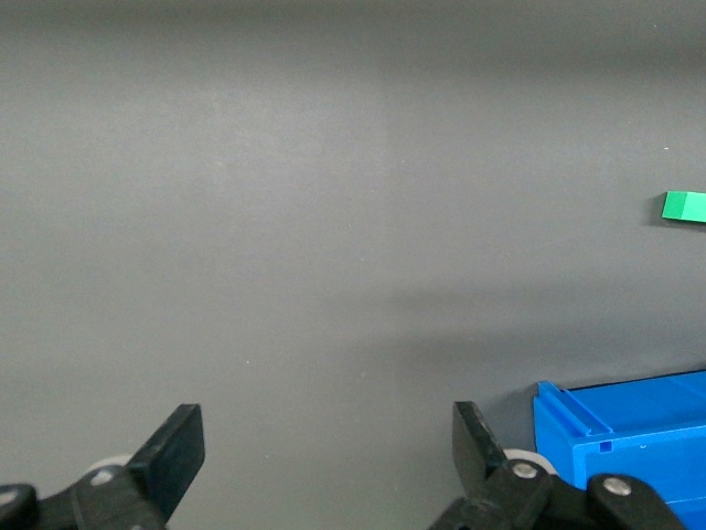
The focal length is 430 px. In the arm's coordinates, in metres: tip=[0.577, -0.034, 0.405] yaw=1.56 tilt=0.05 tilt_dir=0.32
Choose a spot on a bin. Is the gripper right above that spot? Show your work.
Bin: at (629, 432)
Spot straight below the gripper: (343, 274)
Offset right in the picture: about 0.310 m
Offset up in the picture: about -0.161 m
Picture right, in the arm's axes = (cos(yaw), sin(yaw)) = (cos(1.56), sin(1.56)) = (0.011, 1.000)
Picture up, in the arm's axes = (-sin(yaw), cos(yaw)) = (-1.000, 0.011)
Move = offset right * picture right + offset up * picture up = 0.310 * (0.011, 1.000) + (-0.161) * (-1.000, 0.011) = (0.164, 0.308) m
New position = tip + move = (0.577, -0.034) + (0.164, 0.308) = (0.741, 0.274) m
Length of the move = sqrt(0.164^2 + 0.308^2) = 0.349 m
Lined up (within 0.02 m)? 0.349 >= 0.02, so no
